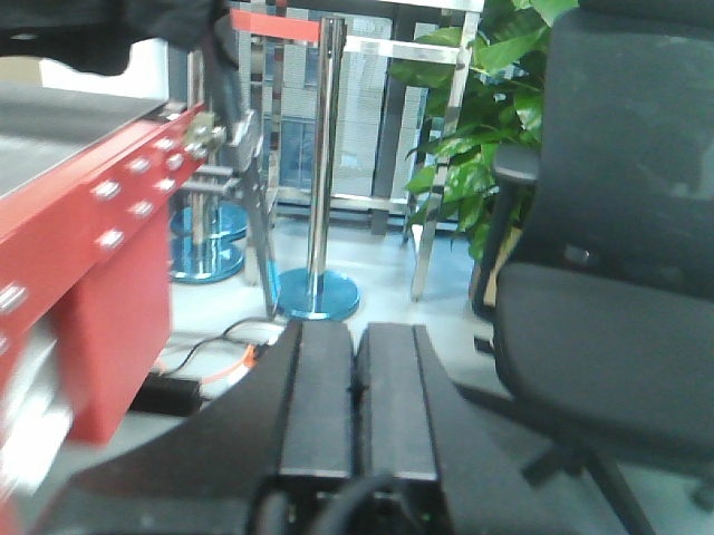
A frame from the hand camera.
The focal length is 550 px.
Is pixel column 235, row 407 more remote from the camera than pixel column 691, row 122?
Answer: no
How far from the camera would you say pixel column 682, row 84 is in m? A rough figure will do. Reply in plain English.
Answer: Somewhere near 1.03 metres.
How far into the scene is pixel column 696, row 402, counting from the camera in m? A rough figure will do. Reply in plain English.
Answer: Pixel column 696, row 402 sits about 0.79 metres away.
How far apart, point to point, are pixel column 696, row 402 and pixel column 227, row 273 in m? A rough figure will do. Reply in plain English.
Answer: My estimate is 1.40 metres.
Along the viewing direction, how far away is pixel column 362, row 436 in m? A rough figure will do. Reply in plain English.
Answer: I'd say 0.08 metres.
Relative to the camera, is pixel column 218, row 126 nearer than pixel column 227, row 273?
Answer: yes
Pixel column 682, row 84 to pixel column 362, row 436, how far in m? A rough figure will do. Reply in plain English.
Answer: The distance is about 1.18 metres.
